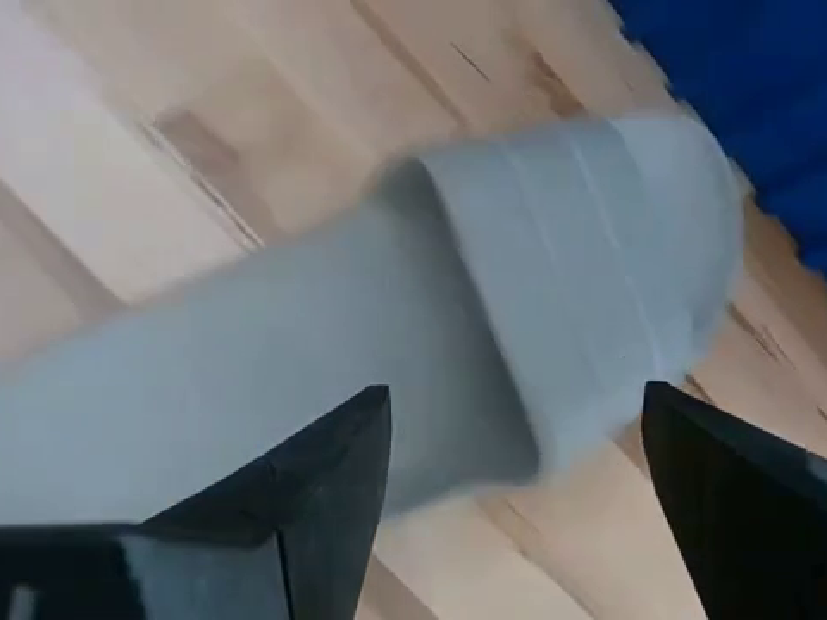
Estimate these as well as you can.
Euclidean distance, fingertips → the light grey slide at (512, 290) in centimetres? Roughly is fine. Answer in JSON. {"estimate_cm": 6}
